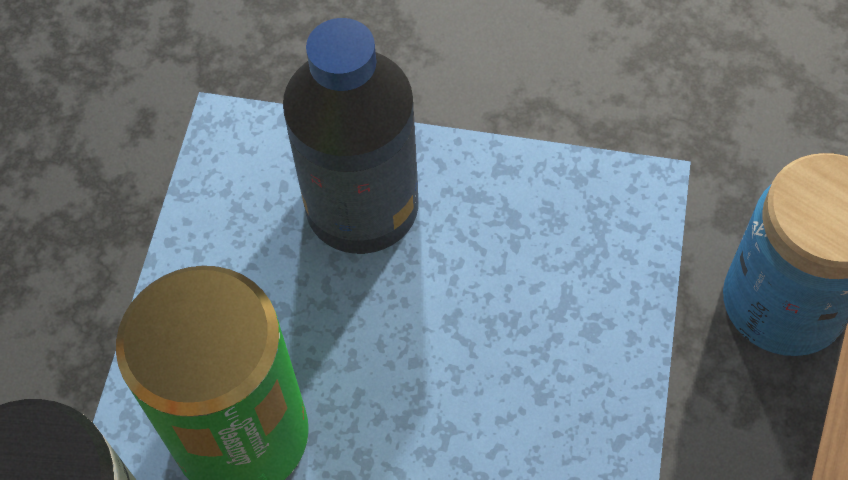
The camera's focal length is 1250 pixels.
Looking through the camera, the bottle seen at (353, 140) is about 565 mm away.
The can seen at (214, 375) appears at a camera distance of 493 mm.
Point (807, 263) sits 541 mm from the camera.
In the real scene, the bottle seen at (353, 140) and the can seen at (214, 375) are separated by 132 mm, point to point.
